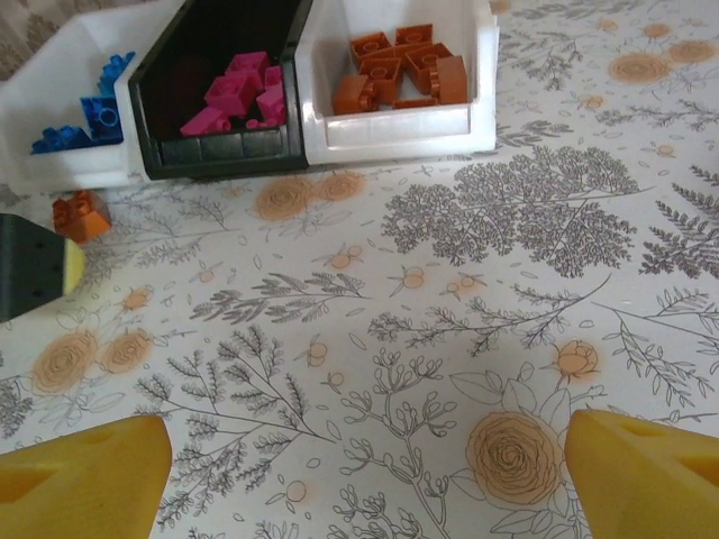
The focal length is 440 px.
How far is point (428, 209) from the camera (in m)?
0.283
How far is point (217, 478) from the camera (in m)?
0.207
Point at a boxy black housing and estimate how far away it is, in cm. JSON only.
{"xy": [210, 30], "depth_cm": 37.7}
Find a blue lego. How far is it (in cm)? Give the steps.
Pixel: (69, 137)
Edges: (33, 142), (87, 135)
Span in the image = sqrt((87 - 33)**2 + (142 - 135)**2) = 54 px
True span ~ 4.1 cm
Distance = focal length * true span / span in the image = 440 * 4.1 / 54 = 33.4 cm
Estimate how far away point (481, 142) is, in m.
0.265
